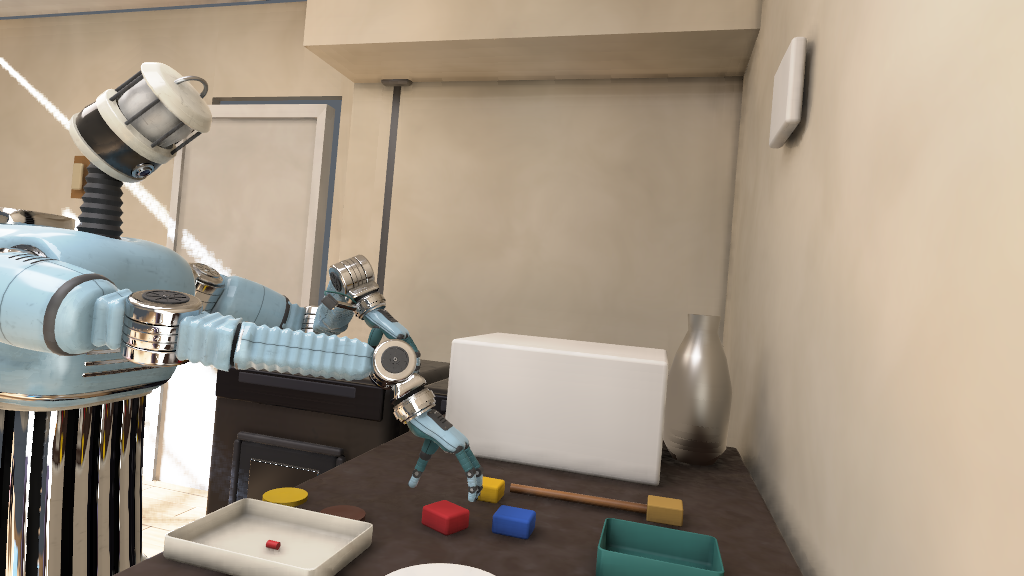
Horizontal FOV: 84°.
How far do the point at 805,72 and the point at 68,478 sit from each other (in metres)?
1.585

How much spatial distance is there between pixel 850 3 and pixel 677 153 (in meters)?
1.543

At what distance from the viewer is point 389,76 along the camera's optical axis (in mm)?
2721

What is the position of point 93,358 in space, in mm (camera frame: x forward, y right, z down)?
(912, -673, 113)

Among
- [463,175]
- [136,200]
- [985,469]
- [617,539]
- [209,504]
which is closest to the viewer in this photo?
[985,469]

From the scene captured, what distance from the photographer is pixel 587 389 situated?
47.58 inches

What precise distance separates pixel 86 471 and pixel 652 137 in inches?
87.71

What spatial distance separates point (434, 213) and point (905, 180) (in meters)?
2.244

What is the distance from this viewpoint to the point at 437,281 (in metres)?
2.700

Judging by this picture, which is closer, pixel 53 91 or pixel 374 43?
pixel 374 43

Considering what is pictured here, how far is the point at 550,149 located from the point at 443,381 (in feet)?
4.053

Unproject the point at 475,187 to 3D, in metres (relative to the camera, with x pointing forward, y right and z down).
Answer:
(2.667, -0.171, -0.472)

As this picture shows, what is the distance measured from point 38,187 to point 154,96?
3.497m

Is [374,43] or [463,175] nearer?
[374,43]

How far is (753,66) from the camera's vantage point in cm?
207.8

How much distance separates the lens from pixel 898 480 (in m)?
0.593

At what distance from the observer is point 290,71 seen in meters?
3.090

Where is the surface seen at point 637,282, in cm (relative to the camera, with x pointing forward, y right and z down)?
(246.1, 54.4, -2.4)

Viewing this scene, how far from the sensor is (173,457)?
10.387 ft

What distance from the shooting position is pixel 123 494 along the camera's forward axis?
1029mm

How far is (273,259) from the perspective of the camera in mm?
3043

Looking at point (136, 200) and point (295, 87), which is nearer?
point (295, 87)

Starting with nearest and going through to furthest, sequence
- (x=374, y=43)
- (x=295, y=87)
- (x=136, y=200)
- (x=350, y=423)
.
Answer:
(x=350, y=423) < (x=374, y=43) < (x=295, y=87) < (x=136, y=200)
